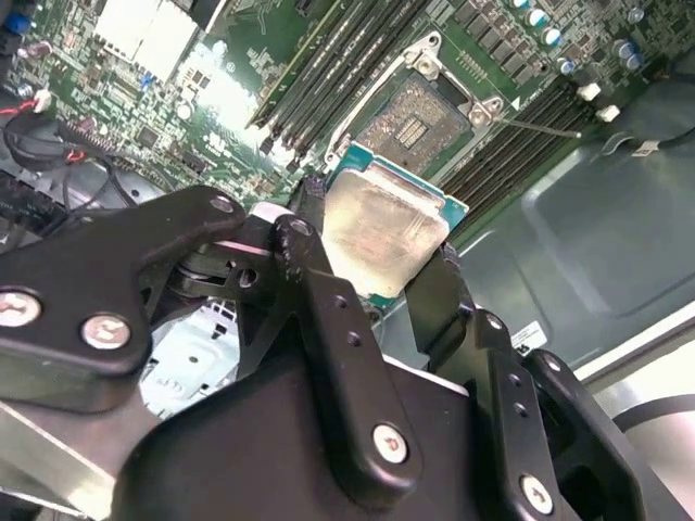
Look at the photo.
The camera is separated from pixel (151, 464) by 5.2 centimetres.
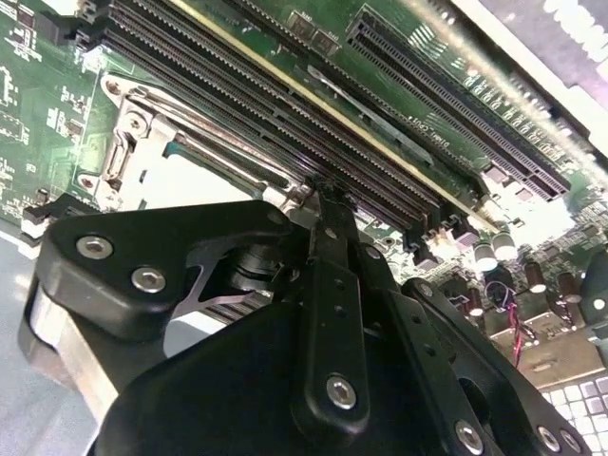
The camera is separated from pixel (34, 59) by 13.5 centimetres.
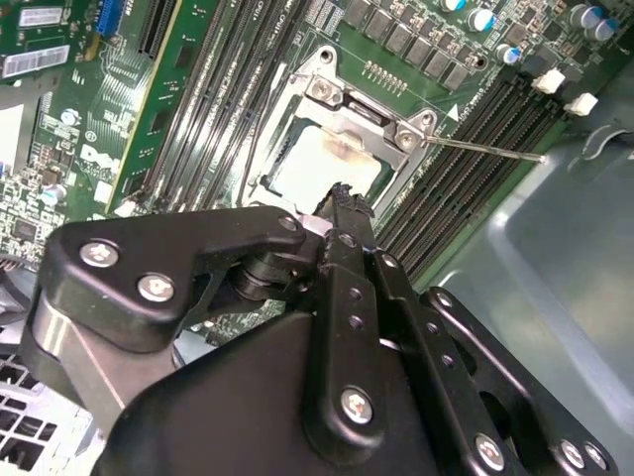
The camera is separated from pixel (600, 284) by 14.8 centimetres.
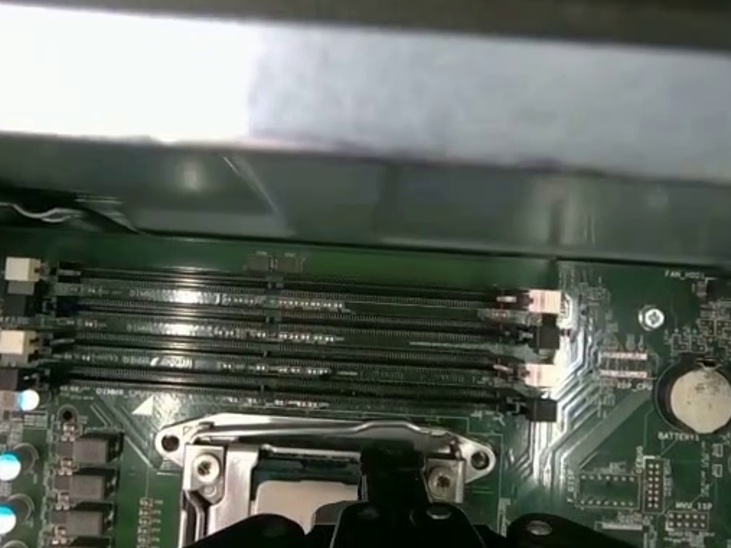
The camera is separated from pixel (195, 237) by 17.6 centimetres.
